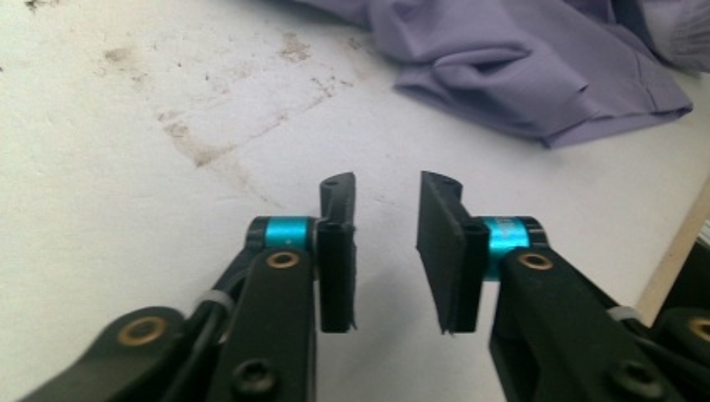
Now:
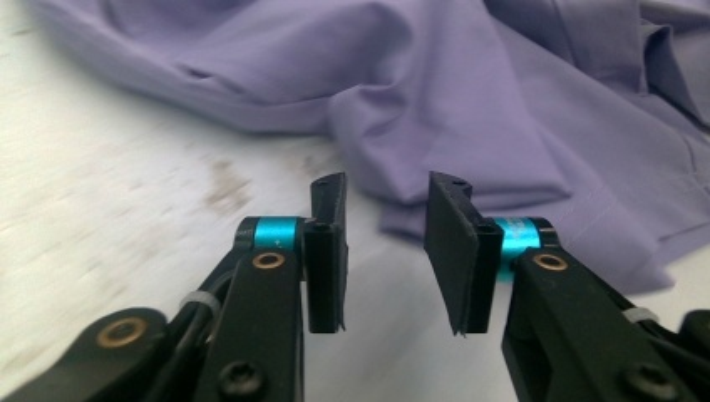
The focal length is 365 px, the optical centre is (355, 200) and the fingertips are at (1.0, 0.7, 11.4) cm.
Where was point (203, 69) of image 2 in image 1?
out of view
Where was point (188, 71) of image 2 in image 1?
out of view
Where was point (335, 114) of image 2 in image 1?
[372, 4]
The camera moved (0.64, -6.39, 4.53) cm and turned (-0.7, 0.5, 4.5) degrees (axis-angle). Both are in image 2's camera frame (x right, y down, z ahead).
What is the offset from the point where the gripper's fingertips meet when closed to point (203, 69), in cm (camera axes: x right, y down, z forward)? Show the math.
Same point in image 1: out of view, so can't triangulate
Depth ~ 12.5 cm
Right of the camera = (x - centre x) * depth / focal length = (203 - 355) * 12.5 / 365 = -5.2 cm
Down from the camera = (y - centre y) * depth / focal length = (69 - 200) * 12.5 / 365 = -4.5 cm
Offset = (right, down, depth) - fingertips = (-5.2, -4.5, 12.5) - (1.0, 0.7, 11.4) = (-6.2, -5.2, 1.1) cm
Between the fingers? no
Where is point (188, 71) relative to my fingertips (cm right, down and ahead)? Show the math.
Same point in image 1: out of view, so can't triangulate
Depth ~ 12.6 cm
Right of the camera = (x - centre x) * depth / focal length = (188 - 355) * 12.6 / 365 = -5.8 cm
Down from the camera = (y - centre y) * depth / focal length = (71 - 200) * 12.6 / 365 = -4.5 cm
Offset = (right, down, depth) - fingertips = (-5.8, -4.5, 12.6) - (1.0, 0.7, 11.4) = (-6.8, -5.2, 1.2) cm
Between the fingers? no
